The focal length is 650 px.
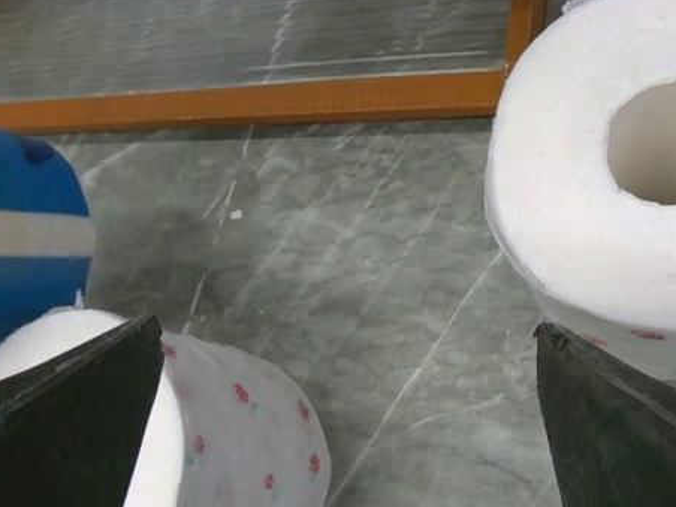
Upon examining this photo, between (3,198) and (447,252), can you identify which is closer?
(3,198)

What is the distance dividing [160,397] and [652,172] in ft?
0.588

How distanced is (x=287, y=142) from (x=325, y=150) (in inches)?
0.99

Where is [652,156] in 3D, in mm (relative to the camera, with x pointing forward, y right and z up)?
(202, 101, 31)

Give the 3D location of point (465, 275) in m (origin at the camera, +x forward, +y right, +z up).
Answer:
(0.309, 0.061, -0.011)

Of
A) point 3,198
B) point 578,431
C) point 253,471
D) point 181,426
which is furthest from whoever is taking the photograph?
point 3,198

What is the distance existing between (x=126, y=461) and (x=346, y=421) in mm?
191

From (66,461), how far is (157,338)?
0.048 metres

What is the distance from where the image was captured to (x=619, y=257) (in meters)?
0.174

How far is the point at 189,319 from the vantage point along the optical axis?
0.366 metres

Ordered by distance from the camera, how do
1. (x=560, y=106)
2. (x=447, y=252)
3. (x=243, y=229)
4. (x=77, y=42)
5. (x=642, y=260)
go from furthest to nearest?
(x=77, y=42) → (x=243, y=229) → (x=447, y=252) → (x=560, y=106) → (x=642, y=260)

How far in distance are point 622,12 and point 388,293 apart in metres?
0.172

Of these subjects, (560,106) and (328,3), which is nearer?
(560,106)

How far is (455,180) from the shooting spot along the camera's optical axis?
0.325 metres

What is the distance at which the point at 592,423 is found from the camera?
0.106 m

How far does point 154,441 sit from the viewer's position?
21.6 cm

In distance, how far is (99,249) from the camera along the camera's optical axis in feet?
1.336

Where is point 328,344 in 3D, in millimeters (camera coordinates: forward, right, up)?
(328, -5, -46)

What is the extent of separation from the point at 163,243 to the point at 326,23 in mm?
162

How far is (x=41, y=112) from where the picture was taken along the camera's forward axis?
43.0 centimetres

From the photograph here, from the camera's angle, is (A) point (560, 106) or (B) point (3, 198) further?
(B) point (3, 198)

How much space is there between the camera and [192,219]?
38.5 cm

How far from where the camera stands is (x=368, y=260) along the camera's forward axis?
0.332 meters
